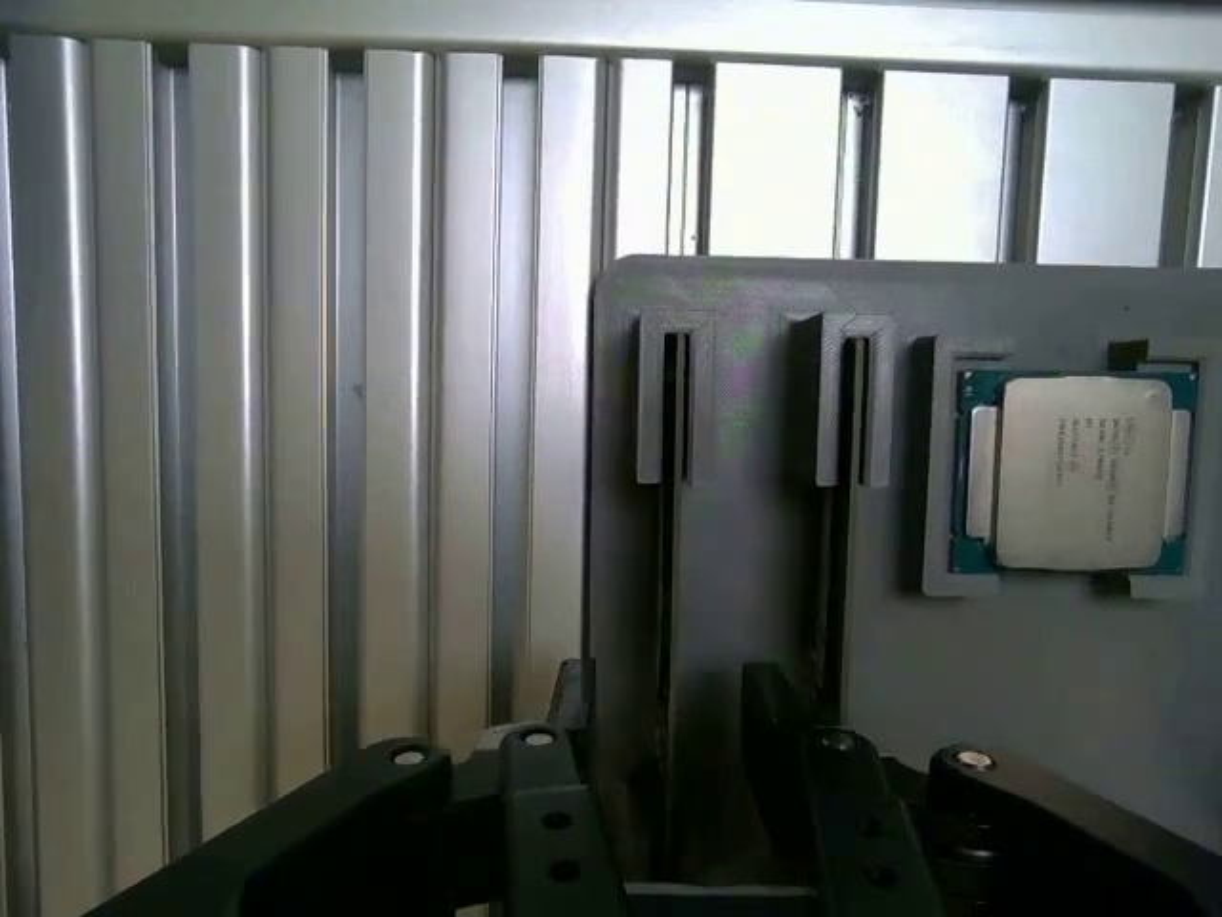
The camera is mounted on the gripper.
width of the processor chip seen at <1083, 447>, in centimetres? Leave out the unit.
3.7
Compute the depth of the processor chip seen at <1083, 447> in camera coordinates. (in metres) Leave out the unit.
0.160
